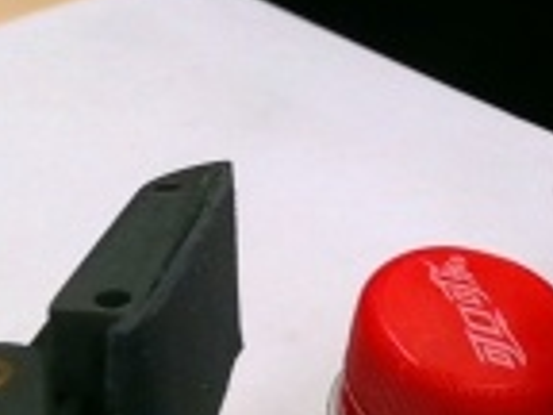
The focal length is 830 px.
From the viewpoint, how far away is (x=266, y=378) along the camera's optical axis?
35.1 centimetres

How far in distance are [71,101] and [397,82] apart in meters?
0.207

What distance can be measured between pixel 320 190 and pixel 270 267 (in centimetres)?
7.0

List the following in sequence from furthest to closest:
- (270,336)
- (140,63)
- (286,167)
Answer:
(140,63)
(286,167)
(270,336)

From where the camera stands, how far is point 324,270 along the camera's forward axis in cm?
40.4

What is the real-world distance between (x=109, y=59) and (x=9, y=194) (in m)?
0.144

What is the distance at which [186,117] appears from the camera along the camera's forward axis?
1.636ft

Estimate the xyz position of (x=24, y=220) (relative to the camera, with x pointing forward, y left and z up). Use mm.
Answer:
(417, 118, -7)

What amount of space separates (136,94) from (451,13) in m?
0.568

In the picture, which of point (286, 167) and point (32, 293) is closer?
point (32, 293)

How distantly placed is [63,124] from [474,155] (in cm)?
23.7

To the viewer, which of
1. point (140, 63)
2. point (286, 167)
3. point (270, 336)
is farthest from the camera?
point (140, 63)

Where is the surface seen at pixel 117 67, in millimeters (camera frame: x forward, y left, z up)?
(539, 97, 88)

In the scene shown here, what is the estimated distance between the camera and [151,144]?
47.5 centimetres

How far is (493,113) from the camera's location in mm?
537

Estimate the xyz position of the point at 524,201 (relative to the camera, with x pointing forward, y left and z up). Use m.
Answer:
(0.463, -0.142, 0.003)

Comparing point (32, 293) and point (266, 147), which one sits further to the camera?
point (266, 147)

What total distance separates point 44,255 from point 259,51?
23.5 cm

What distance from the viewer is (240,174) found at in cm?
46.0

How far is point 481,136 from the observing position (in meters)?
0.513

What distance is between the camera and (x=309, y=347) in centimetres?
36.5

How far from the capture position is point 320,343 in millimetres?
367

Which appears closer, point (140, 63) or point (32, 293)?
point (32, 293)
